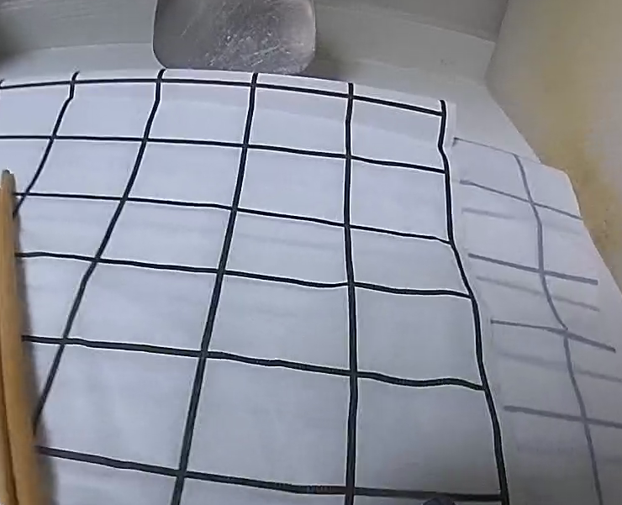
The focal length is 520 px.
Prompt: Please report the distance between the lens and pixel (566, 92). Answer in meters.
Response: 0.276

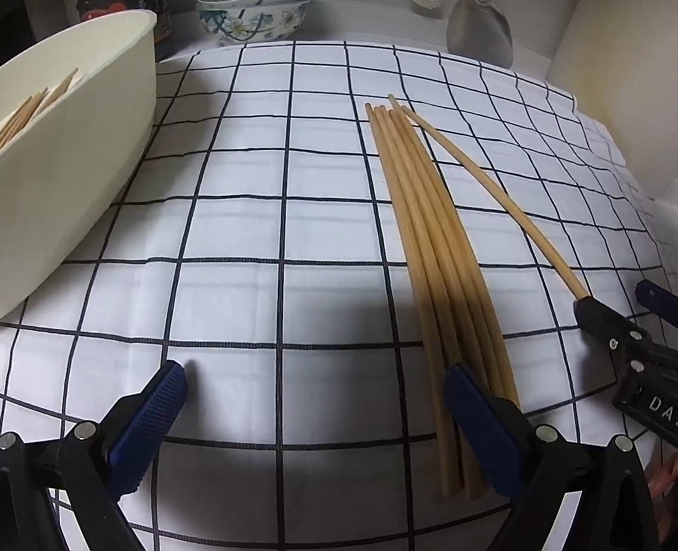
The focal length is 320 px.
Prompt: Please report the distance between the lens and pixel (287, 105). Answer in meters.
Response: 0.203

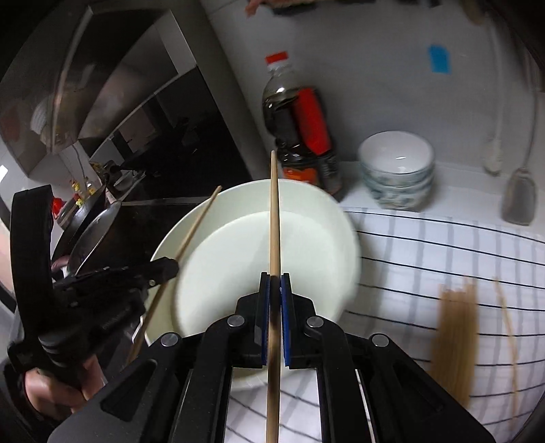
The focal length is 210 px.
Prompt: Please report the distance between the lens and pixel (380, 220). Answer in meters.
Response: 0.278

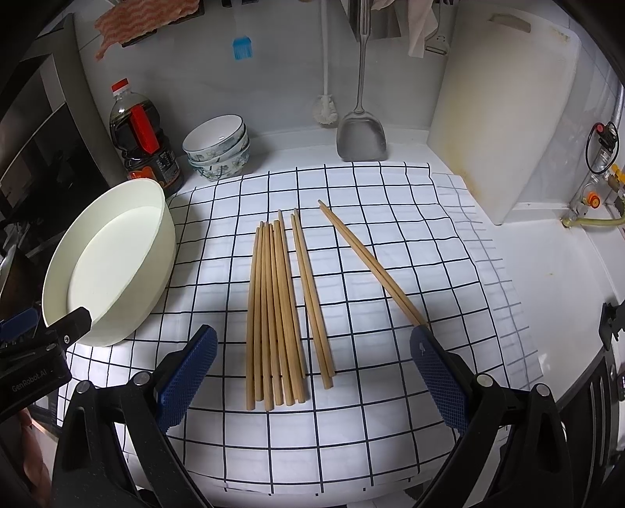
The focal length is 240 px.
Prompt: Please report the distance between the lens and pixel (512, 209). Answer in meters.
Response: 0.302

